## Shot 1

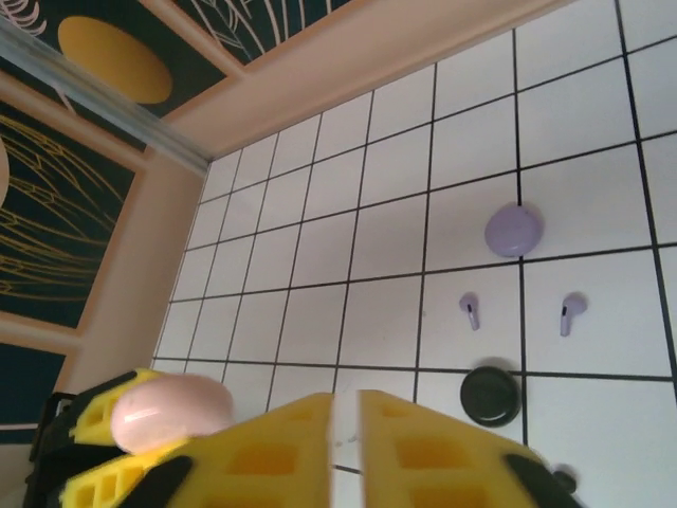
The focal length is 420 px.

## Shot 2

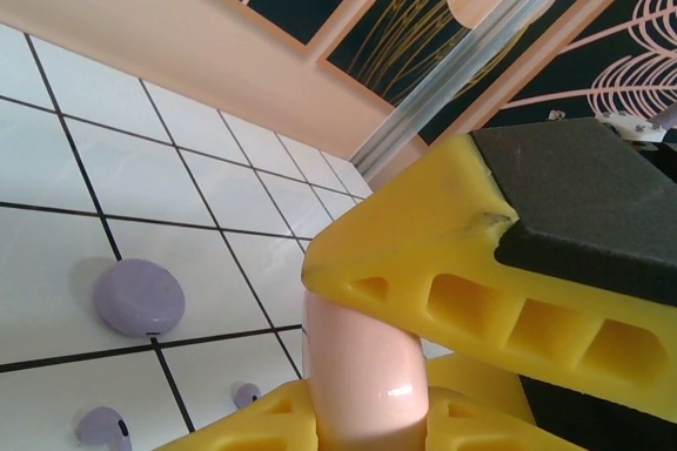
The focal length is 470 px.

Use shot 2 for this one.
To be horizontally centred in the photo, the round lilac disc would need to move right.
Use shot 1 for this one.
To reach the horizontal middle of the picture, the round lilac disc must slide left.
